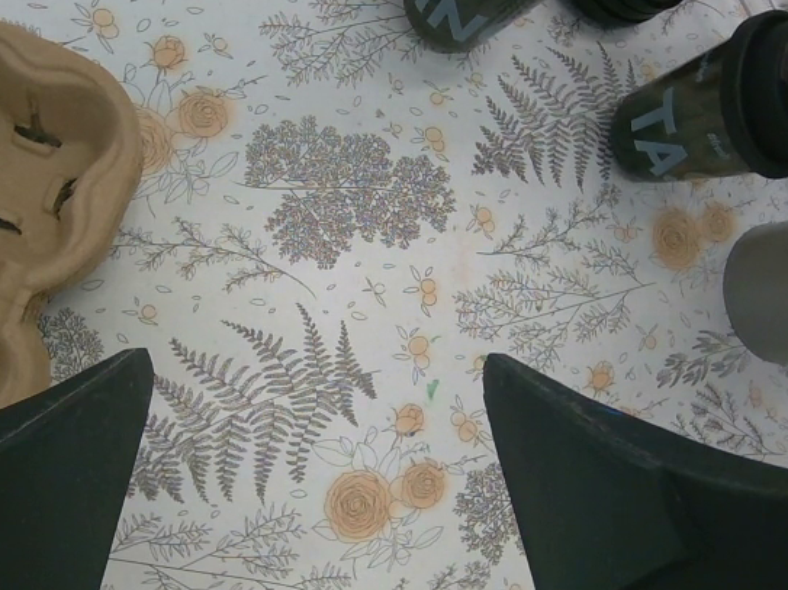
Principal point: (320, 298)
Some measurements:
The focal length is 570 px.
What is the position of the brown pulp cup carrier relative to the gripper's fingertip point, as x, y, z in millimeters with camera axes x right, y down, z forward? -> (-149, -88, 119)
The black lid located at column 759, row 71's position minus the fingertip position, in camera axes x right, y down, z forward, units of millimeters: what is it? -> (225, -133, 137)
